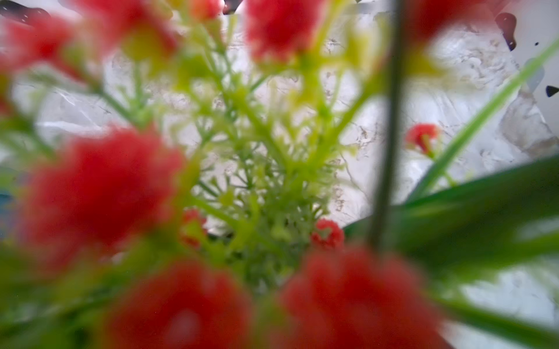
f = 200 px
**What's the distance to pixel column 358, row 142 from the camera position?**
18.3 cm

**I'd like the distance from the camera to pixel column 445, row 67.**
20.5 cm

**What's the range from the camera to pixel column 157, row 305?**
6.2 cm

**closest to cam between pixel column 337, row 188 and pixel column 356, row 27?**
Pixel column 337, row 188

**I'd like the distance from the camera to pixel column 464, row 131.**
18.3 cm

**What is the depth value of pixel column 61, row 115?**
19.3 cm

